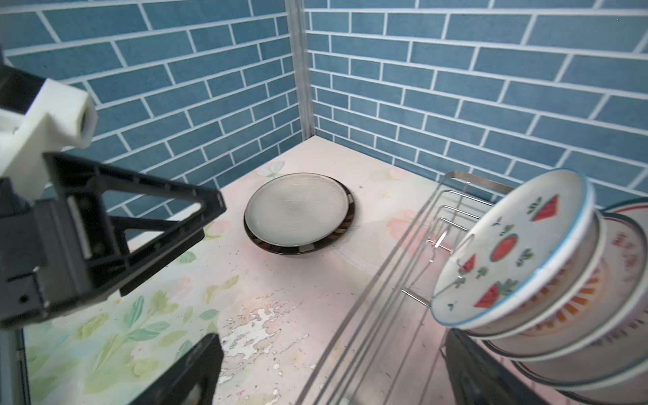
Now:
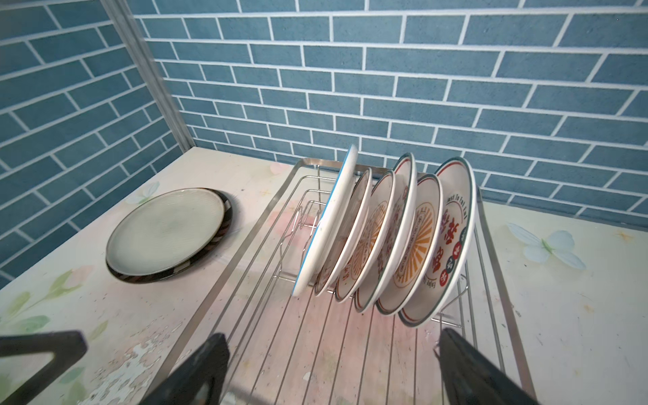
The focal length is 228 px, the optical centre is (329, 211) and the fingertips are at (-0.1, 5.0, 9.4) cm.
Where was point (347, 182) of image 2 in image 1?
[586, 225]
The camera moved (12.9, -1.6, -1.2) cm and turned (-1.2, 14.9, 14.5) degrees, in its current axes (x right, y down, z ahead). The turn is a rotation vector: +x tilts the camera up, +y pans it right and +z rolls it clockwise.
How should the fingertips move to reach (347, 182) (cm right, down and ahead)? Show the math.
Match in image 1: (586, 225)
Lens distortion: small
Without the rotation = (586, 225) rotated by (1.2, -14.9, -14.5) degrees = (477, 173)
Disparity in x = 477 - 347 = 130 px
Pixels from centre = 477 - 329 = 148 px
Depth = (focal length * move right - pixels from centre * move ahead) / disparity = (228 * 12.9 - 148 * (-1.2)) / 130 = (2941.2 - (-177.6)) / 130 = 3118.8 / 130 = 24.0 cm
Right of the camera ~ 1.9 cm
Down from the camera ~ -2.9 cm
Offset = (right, down, depth) - fingertips = (1.9, -2.9, 24.0) - (-0.1, 5.0, 9.4) = (2.0, -7.9, 14.6) cm
Between the fingers? no
